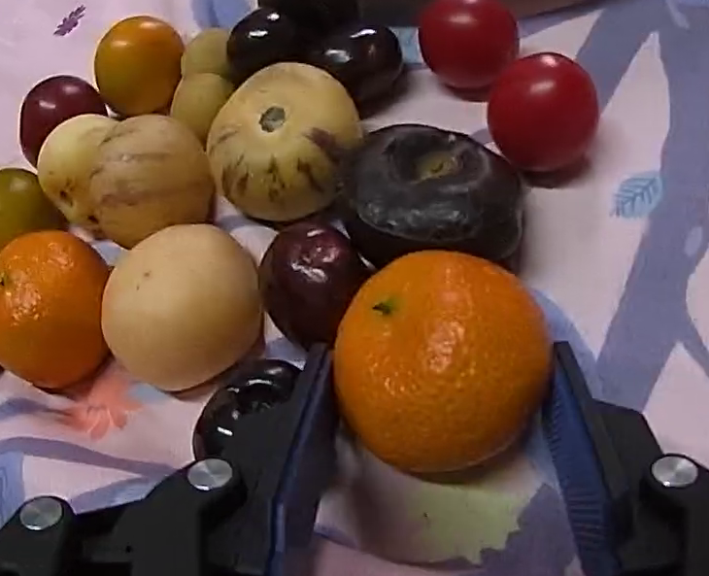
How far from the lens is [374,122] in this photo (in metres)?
0.19

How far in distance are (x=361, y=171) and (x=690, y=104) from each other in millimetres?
102

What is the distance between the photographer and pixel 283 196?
0.522ft

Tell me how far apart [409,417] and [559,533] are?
4.5 centimetres

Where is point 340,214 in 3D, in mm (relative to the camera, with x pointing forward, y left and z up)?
(145, 4, 18)

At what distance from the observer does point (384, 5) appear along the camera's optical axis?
8.44 inches

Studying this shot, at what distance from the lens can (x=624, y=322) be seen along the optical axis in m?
0.13

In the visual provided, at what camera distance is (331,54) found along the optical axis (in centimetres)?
17.7

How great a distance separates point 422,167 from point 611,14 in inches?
4.19

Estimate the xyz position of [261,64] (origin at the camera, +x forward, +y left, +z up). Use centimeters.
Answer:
(18.4, 3.2, 7.1)

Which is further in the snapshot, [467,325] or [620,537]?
[467,325]

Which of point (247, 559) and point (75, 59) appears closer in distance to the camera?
point (247, 559)

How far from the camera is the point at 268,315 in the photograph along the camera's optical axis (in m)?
0.15

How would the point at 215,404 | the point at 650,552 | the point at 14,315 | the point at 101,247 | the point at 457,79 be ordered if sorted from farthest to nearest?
the point at 101,247
the point at 457,79
the point at 14,315
the point at 215,404
the point at 650,552

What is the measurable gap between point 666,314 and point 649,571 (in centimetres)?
8.1

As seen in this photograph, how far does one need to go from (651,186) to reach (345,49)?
10.1 centimetres

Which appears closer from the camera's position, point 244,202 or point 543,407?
point 543,407

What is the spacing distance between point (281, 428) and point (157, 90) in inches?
6.63

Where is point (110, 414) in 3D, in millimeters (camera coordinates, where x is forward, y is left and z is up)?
(160, 71, -37)

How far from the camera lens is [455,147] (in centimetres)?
14.3

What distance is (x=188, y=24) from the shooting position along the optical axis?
24.9 centimetres

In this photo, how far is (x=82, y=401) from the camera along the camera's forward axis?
0.17m

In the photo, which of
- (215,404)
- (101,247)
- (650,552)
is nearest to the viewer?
(650,552)
